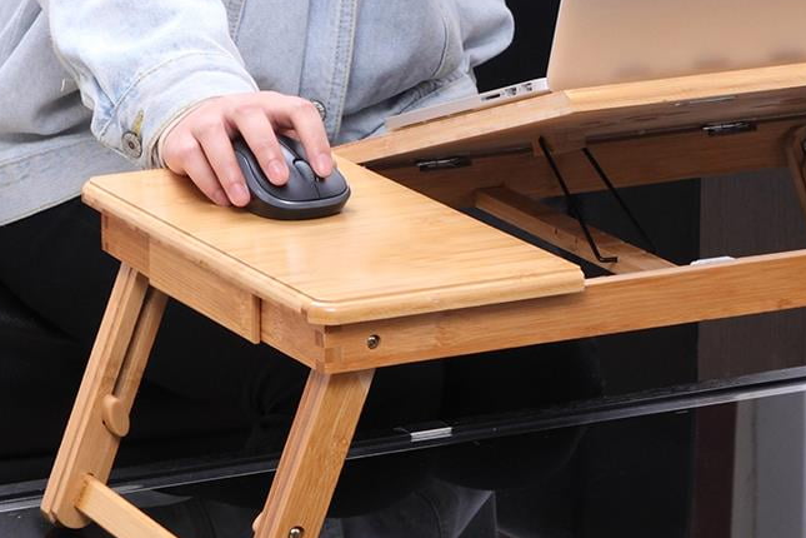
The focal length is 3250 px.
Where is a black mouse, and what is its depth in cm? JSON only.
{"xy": [296, 187], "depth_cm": 176.7}
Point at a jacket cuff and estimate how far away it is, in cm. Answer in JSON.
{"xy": [166, 104], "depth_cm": 184.2}
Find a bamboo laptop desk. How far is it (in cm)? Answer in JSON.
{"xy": [545, 297], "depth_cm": 170.2}
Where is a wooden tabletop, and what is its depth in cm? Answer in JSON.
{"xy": [715, 96], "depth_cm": 178.4}
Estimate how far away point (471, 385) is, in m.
2.42
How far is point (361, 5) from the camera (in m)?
2.27
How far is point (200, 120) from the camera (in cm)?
179.7
